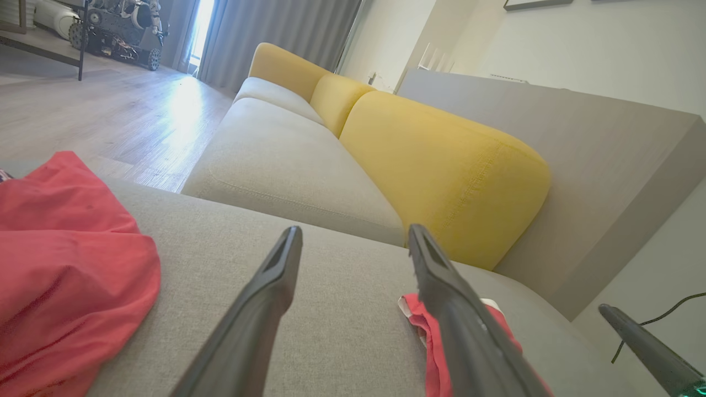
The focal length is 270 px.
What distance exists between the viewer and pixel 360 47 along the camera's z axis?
276.5cm

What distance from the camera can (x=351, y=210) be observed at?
690 millimetres

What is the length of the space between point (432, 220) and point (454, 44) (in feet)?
5.368

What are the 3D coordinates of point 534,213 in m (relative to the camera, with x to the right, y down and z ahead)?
(0.530, 0.007, 0.780)

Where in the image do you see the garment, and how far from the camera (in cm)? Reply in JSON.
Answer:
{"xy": [413, 311], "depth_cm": 31.8}

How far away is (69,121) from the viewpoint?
43.81 inches

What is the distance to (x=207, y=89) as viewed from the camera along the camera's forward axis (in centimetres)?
278.8

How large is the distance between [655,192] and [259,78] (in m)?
2.861

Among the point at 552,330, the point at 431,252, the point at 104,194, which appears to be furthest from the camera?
the point at 552,330

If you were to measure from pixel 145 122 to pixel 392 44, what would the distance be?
177.8 cm

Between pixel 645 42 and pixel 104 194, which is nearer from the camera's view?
pixel 104 194

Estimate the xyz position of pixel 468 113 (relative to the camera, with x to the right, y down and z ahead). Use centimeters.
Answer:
(51.5, -43.4, 119.5)

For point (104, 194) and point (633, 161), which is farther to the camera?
point (633, 161)

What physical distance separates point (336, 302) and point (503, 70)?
1.625m

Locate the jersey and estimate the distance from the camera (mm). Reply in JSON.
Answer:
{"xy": [60, 264], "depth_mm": 147}

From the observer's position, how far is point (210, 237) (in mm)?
324

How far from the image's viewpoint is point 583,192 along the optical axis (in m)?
0.724

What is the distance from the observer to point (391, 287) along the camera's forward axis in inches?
15.06

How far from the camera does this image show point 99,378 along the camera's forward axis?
162mm
